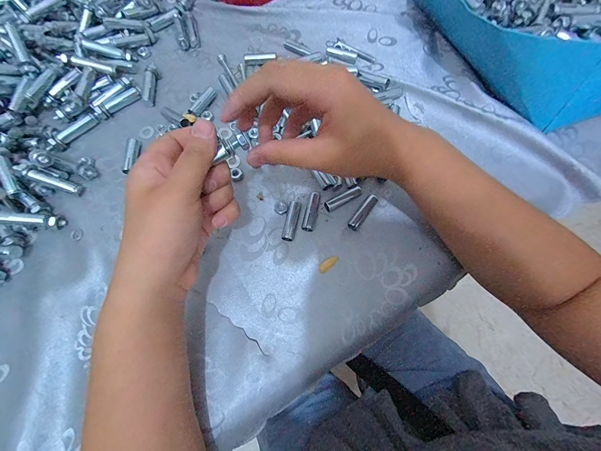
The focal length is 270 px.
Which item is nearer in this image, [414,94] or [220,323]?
[220,323]

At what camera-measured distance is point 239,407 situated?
0.711 ft

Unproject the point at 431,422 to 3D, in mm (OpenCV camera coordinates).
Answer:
(178, 269, 368)

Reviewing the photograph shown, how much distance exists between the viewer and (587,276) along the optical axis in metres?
0.215

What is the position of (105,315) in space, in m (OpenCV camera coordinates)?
(-0.115, 0.053, 0.159)

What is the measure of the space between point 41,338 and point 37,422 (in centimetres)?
6.1

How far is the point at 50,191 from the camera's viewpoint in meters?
0.268

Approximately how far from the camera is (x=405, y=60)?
345mm

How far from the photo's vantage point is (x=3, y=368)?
21.8 centimetres

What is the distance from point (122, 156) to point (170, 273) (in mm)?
193

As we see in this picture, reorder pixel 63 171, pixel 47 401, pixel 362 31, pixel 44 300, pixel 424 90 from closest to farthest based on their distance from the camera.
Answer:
pixel 47 401 < pixel 44 300 < pixel 63 171 < pixel 424 90 < pixel 362 31

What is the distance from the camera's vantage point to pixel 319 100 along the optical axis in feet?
0.529

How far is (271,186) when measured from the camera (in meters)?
0.282

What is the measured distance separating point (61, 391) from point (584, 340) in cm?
42.6

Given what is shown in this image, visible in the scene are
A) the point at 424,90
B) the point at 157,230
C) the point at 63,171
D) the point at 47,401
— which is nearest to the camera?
the point at 157,230

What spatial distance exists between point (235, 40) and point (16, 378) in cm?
40.9

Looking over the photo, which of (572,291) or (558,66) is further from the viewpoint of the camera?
(558,66)

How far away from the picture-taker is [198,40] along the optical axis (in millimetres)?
345

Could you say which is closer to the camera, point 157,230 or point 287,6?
point 157,230

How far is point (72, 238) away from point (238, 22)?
328 millimetres

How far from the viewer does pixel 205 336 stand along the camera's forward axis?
0.764 feet

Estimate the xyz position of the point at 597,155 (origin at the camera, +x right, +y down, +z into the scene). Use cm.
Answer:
(34.0, -8.1, 31.0)

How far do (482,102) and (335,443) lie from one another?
46.8cm
